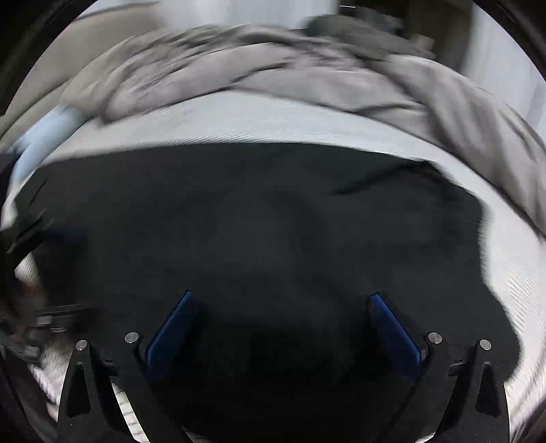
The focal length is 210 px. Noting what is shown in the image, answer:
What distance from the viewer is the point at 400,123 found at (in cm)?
44.5

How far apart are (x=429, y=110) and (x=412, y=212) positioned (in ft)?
1.54

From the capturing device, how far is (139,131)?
0.41m

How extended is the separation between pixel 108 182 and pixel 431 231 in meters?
0.45

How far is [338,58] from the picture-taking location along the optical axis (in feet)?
1.52

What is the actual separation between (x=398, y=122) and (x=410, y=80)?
16.0cm

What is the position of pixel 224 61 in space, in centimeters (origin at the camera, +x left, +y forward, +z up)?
(18.2, 50.6, 56.5)

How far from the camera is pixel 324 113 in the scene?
1.485ft

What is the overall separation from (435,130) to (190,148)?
1.968 feet

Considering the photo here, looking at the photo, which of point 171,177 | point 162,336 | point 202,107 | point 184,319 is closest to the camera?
point 162,336

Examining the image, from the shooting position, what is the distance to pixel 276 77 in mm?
513

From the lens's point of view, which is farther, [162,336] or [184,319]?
[184,319]

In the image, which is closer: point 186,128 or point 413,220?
point 413,220

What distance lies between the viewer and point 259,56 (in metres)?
0.51

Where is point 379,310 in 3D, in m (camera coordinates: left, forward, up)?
(-0.054, 0.099, -0.042)

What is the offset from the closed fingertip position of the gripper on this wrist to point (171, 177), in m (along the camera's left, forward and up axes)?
(0.144, 0.118, 0.110)

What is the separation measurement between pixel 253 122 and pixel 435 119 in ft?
1.61

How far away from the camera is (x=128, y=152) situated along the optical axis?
30.8 centimetres

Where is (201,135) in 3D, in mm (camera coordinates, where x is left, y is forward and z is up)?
(154, 366, 193)

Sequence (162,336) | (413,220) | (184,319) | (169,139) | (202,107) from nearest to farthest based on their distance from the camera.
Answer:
(162,336) → (184,319) → (413,220) → (169,139) → (202,107)

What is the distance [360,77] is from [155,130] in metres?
0.57

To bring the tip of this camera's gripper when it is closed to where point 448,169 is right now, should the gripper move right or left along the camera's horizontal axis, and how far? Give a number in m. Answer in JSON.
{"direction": "right", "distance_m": 0.381}

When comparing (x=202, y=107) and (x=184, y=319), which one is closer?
(x=184, y=319)

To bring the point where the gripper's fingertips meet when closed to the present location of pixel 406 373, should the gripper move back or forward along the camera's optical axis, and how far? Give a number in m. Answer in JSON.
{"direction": "back", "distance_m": 0.072}

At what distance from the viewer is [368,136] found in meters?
0.39

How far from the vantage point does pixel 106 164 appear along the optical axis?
0.29 metres

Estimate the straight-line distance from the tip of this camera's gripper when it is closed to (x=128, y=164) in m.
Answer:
0.34
